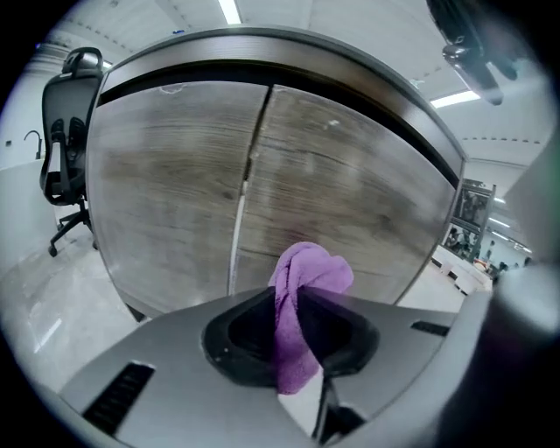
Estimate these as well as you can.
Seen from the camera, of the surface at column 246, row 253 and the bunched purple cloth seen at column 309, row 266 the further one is the surface at column 246, row 253.
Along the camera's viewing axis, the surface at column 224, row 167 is 13.1 centimetres out.
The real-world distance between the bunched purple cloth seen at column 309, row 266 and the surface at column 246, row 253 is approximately 9.5 centimetres.
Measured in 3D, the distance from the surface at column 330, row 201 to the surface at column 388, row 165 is 9.4 centimetres.
